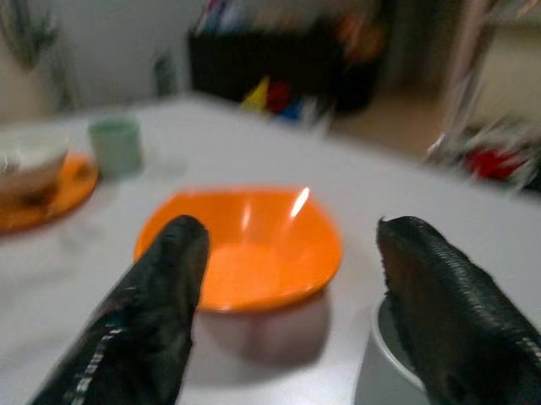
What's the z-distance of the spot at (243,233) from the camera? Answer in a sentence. I'd estimate 0.392 metres.
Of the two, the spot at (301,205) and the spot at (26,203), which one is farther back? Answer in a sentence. The spot at (26,203) lies farther out.
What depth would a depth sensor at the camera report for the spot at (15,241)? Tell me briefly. Around 0.398 metres.
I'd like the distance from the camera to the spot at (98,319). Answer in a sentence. I'd say 0.061 metres.
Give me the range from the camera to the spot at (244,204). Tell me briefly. Approximately 0.398 metres.
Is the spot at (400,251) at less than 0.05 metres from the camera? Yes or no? no
